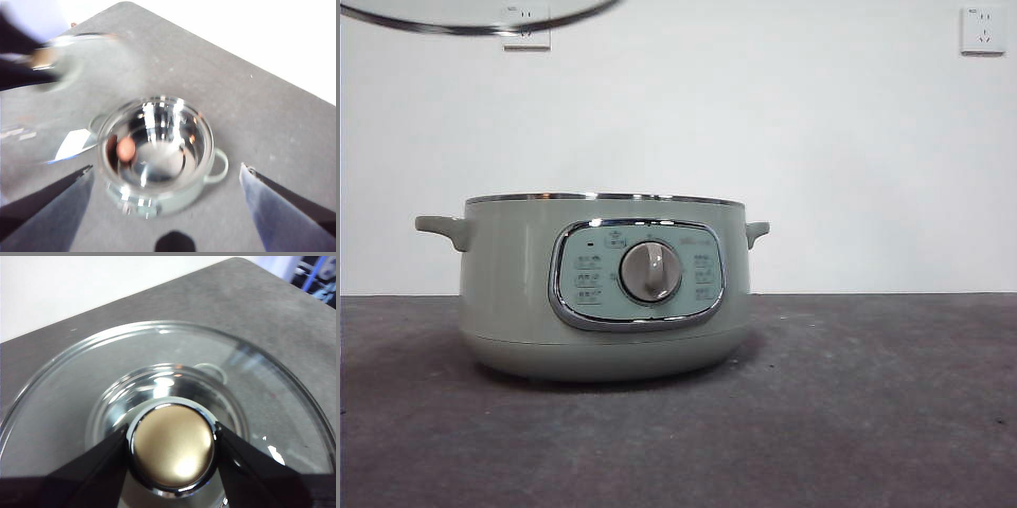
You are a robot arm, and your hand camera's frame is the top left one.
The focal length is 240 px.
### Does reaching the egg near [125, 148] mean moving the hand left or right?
Pretty sure it's left.

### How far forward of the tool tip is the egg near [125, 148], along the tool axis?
35.0 centimeters.

